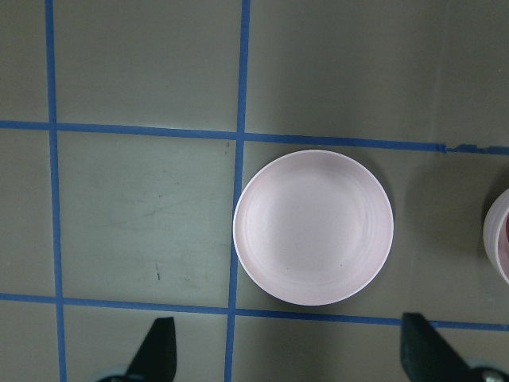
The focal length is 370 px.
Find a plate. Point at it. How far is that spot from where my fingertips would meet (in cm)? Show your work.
Where the fingertips would meet: at (285, 324), depth ≈ 16.0 cm
Plate: at (313, 223), depth ≈ 48.0 cm
Ahead = object depth - fingertip depth = 48.0 - 16.0 = 32.0 cm
Right of the fingertips ≈ 6.1 cm
Down from the fingertips ≈ -1.6 cm
Total distance = √(ahead² + right² + down²) = √(32.0² + 6.1² + (-1.6)²) = 32.6 cm
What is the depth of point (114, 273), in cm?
50.3
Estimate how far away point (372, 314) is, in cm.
50.4
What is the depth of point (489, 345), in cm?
50.8
